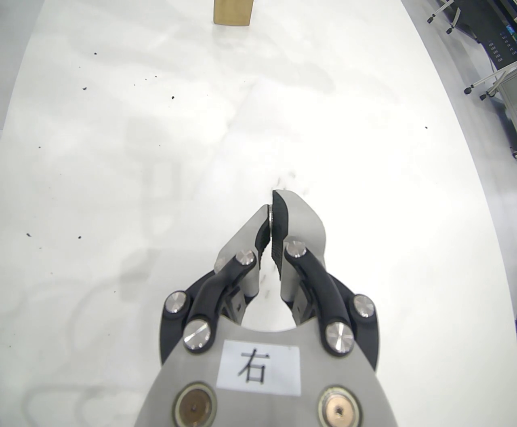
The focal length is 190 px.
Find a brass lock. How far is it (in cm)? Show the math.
Position in the image: (233, 11)
Endpoints: (213, 13), (251, 13)
Apparent size = 251 − 213 = 38 px
True size ≈ 4.4 cm
Depth = focal length × true size / apparent size = 190 × 4.4 / 38 = 22.0 cm
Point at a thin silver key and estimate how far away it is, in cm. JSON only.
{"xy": [270, 217], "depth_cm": 10.9}
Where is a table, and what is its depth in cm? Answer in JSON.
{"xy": [363, 162], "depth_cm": 22.7}
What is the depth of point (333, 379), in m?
0.047
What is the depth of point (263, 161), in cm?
19.5
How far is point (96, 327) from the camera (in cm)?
13.1
